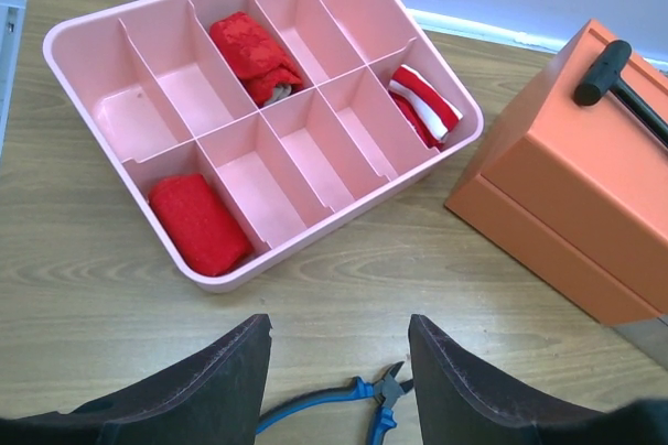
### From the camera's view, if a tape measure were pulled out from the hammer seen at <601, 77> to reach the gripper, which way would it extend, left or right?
Left.

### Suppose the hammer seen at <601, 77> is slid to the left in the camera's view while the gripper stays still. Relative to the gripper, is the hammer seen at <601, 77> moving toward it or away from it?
Toward it.

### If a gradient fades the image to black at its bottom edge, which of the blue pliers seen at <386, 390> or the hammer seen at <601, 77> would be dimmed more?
The blue pliers.

